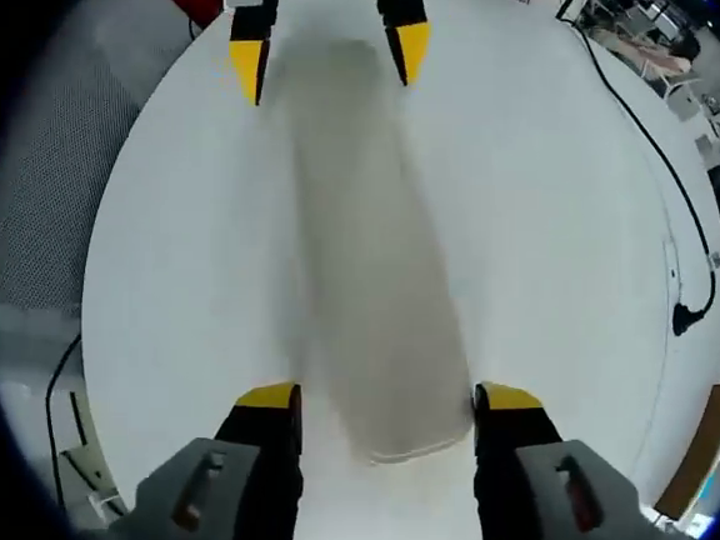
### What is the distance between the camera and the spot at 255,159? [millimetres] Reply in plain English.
Its depth is about 147mm.

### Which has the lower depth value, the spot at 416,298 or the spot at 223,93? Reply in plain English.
That would be the spot at 416,298.

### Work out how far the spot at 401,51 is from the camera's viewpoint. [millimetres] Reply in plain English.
Maybe 122mm.

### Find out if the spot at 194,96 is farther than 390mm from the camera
no

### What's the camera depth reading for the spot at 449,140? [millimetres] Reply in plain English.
148mm.

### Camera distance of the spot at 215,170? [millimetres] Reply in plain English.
Around 147mm.

